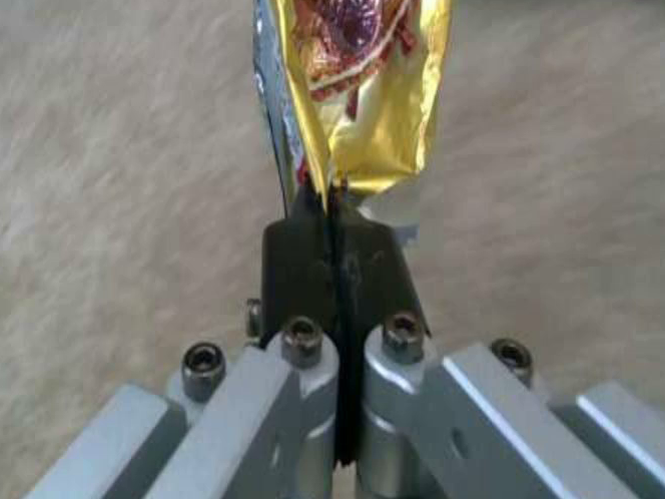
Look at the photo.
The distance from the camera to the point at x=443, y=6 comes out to 140 mm.
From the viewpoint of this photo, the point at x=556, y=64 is 226 mm away.
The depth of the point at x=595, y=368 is 182 mm.
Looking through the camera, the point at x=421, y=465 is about 98 mm away.
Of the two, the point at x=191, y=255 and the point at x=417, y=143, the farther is the point at x=191, y=255.
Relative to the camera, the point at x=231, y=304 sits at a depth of 202 mm.
